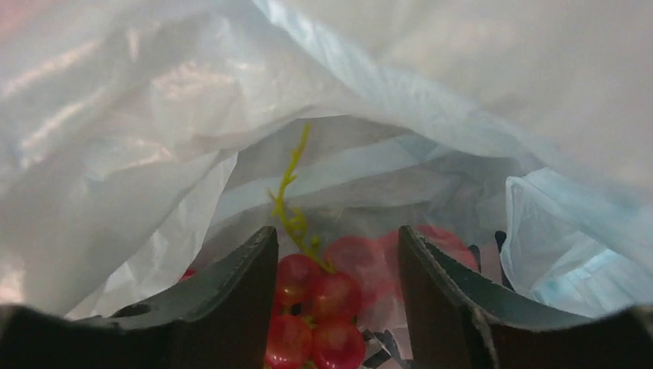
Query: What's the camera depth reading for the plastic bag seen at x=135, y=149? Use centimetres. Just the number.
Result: 15.0
